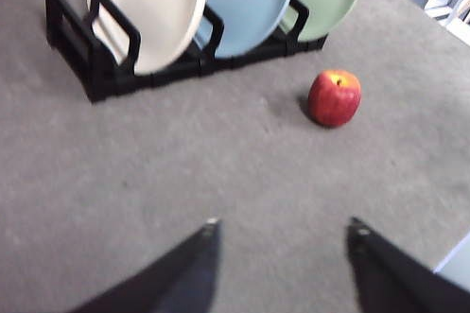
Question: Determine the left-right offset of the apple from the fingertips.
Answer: 6.7 centimetres to the right, more or less.

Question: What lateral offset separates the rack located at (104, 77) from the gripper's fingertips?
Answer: My estimate is 20.6 centimetres to the left.

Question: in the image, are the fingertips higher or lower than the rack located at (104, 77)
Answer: The fingertips are lower in the image.

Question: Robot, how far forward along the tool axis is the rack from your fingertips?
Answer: About 37.4 centimetres, forward only.

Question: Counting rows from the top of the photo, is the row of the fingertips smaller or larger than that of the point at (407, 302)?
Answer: The row number is smaller for the fingertips.

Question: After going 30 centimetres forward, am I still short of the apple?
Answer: yes

